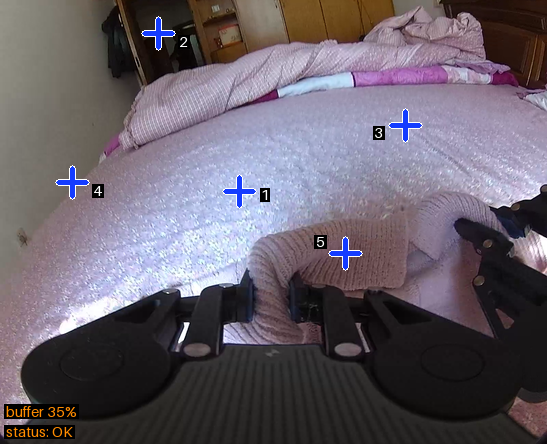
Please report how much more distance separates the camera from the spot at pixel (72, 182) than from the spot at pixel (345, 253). Roughly 145.3 centimeters.
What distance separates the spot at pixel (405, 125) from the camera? Roughly 46.7 centimeters.
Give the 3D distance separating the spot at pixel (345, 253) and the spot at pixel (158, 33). Roughly 396.3 centimeters.
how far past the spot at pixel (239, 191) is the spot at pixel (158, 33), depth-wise Roughly 225.9 centimeters.
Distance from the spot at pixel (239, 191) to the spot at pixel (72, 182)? Roughly 201.8 centimeters.
